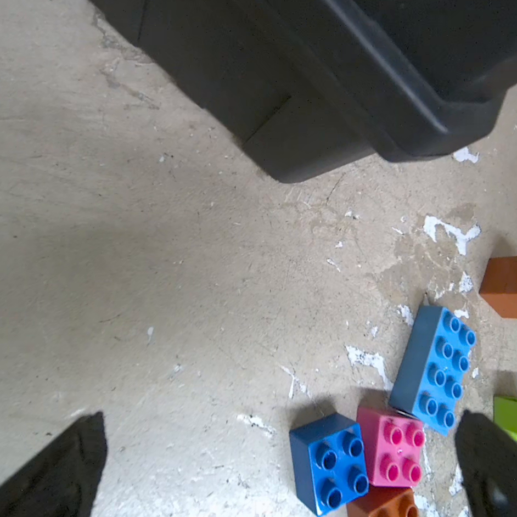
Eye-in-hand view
Need to know how long the blue brick seen at 427,390 is before moving on. Answer in a sentence.
The longest side of the blue brick seen at 427,390 is approximately 6.1 cm.
gripper aperture needed for the blue brick seen at 427,390? Answer in a sentence.
The estimated width of the blue brick seen at 427,390 is 3.9 cm.
